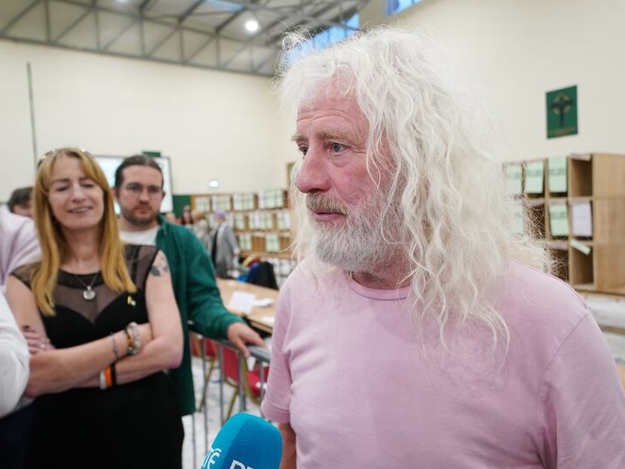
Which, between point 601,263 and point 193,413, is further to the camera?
point 601,263

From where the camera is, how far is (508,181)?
41.0 inches

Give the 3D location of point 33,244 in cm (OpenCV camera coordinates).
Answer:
(-109, 4, 173)

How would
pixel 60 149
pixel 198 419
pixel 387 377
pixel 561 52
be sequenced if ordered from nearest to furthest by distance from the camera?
pixel 387 377, pixel 60 149, pixel 198 419, pixel 561 52

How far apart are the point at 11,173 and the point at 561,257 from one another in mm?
11111

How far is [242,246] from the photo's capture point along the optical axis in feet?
33.9

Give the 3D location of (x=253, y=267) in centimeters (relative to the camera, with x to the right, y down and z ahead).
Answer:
(-67, 37, 505)

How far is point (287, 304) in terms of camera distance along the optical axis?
3.73 feet

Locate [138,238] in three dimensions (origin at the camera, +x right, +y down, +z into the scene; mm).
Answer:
(-868, 22, 2224)

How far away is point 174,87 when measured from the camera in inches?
490

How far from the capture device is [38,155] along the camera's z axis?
10580 mm

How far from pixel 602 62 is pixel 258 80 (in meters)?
9.39

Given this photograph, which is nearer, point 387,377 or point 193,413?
point 387,377

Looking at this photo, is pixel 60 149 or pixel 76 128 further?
pixel 76 128

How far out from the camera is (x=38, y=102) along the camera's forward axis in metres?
10.5

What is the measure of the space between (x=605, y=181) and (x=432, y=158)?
3546mm

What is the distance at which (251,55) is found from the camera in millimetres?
13526

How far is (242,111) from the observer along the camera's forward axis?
44.8 ft

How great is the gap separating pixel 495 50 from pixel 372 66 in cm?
907

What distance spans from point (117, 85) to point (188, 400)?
1154 cm

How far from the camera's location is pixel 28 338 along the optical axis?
1.43 m

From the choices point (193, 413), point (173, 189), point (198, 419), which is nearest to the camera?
point (193, 413)

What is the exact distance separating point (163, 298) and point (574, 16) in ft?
28.0
